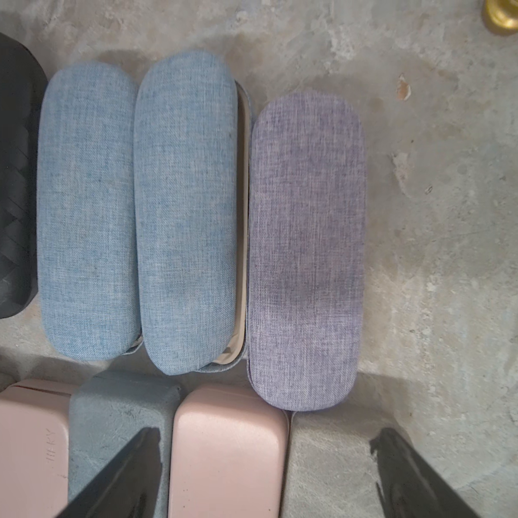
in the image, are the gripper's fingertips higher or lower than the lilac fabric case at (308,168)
lower
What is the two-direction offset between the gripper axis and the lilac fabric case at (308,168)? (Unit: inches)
right by 0.8 inches, up by 2.6 inches
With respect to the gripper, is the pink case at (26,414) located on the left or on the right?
left
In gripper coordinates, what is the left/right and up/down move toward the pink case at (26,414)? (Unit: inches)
left by 6.2 inches, down by 2.9 inches
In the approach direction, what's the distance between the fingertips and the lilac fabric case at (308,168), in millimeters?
90 millimeters
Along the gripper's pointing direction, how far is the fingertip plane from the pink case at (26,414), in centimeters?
6.7 centimeters
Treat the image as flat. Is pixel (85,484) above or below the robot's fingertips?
below
